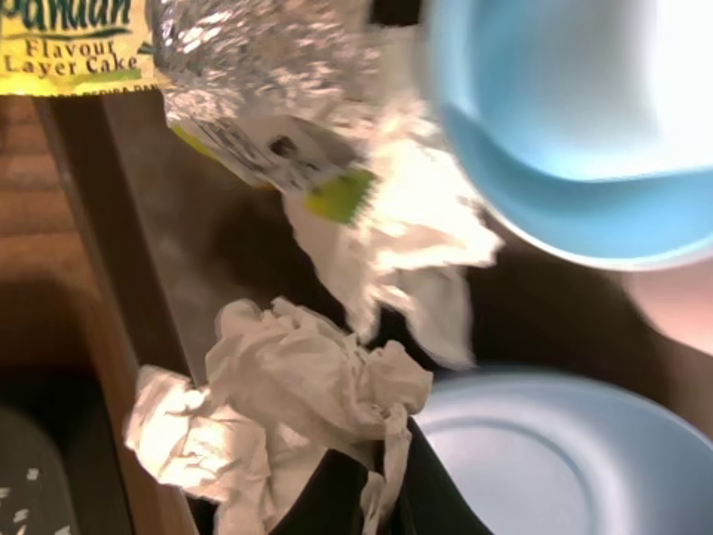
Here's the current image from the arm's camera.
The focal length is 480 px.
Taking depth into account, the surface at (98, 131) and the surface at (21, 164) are 31 millimeters apart.
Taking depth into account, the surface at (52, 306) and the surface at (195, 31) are 117 millimeters apart.
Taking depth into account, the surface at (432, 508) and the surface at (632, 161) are 100 millimeters apart.
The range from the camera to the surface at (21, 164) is 175 millimeters.
